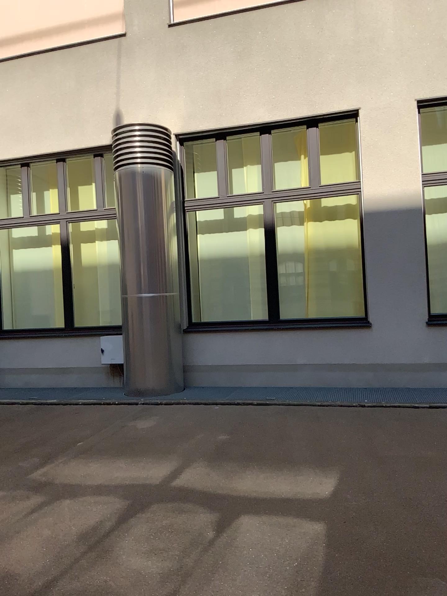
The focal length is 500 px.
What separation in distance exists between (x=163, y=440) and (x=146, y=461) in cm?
54

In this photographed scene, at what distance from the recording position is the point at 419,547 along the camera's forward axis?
2619 mm

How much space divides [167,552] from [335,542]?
911 mm

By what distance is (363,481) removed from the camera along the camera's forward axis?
3.47 m

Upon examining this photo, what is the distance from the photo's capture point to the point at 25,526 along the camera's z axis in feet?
10.1

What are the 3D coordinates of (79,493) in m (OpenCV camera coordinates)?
(-1.03, 1.40, 3.52)

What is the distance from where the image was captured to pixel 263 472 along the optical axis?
3.73 m

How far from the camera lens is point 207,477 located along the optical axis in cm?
368

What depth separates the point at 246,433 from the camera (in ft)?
15.5

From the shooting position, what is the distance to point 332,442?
4.33 m

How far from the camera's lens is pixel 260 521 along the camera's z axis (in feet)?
9.74

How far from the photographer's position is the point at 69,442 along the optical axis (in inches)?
185

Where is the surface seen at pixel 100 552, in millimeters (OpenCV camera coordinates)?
(-679, 1396, 2709)

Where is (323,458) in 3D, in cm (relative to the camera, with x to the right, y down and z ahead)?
(79, 129, 395)
